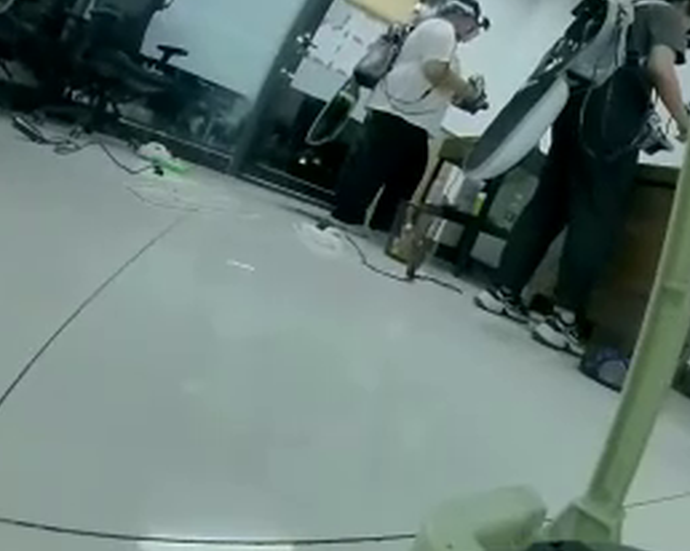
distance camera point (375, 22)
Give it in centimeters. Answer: Roughly 323 centimeters from the viewpoint.
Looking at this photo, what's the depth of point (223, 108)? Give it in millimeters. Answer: Looks like 3259 millimeters.
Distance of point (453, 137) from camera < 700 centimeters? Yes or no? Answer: Yes.
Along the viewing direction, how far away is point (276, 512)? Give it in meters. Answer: That's 0.25 meters.
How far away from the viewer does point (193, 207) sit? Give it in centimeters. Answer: It's about 128 centimeters away.
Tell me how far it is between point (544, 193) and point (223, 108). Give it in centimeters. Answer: approx 267 centimeters
